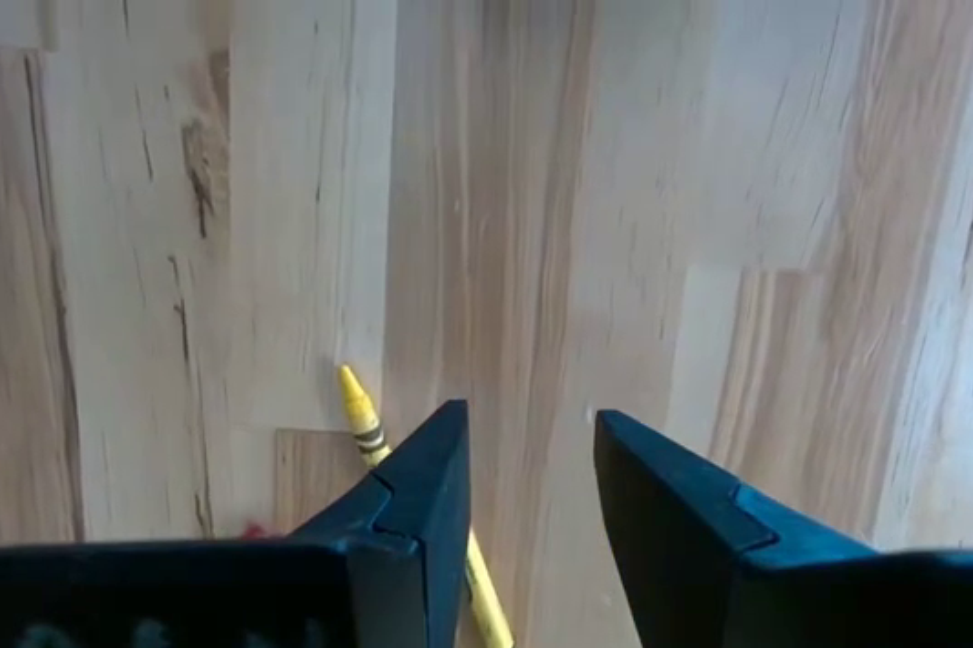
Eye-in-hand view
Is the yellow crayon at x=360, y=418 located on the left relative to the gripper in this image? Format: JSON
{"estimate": true}
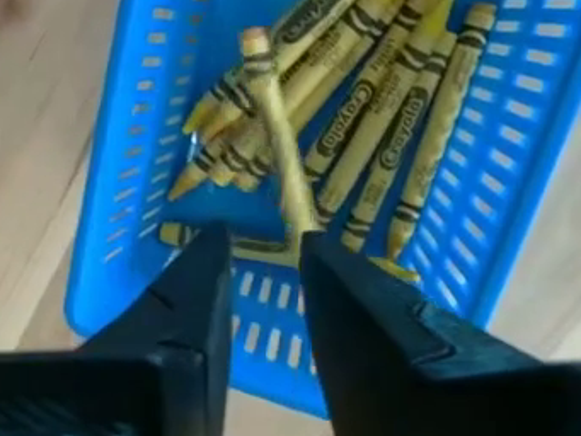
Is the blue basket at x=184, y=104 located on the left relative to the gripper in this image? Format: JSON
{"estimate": true}
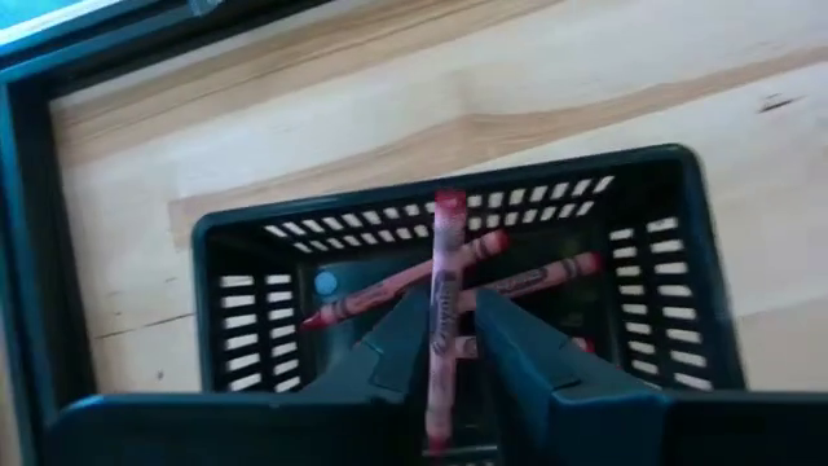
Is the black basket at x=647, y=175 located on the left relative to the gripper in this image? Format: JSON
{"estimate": false}
